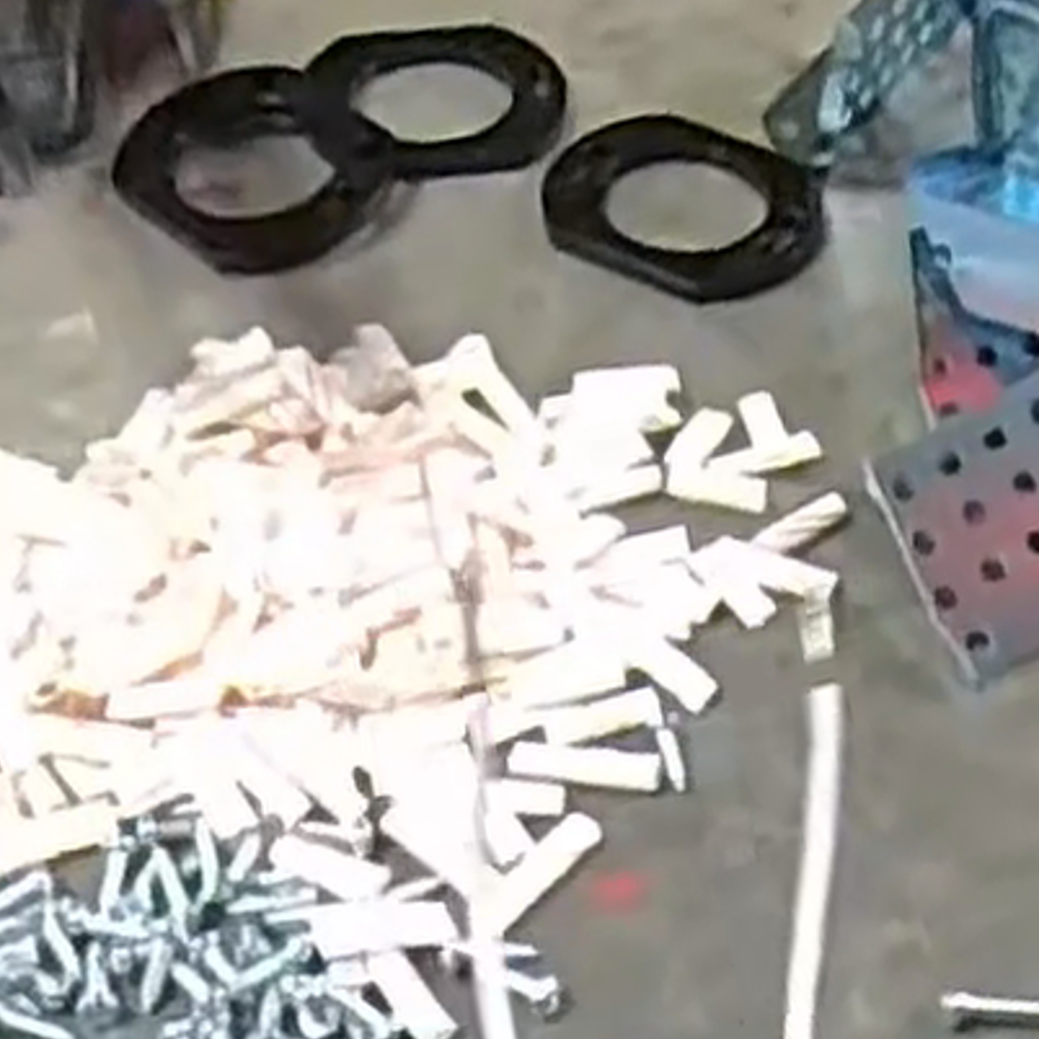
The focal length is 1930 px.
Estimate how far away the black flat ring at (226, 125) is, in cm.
41.0
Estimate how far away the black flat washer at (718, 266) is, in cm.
40.8
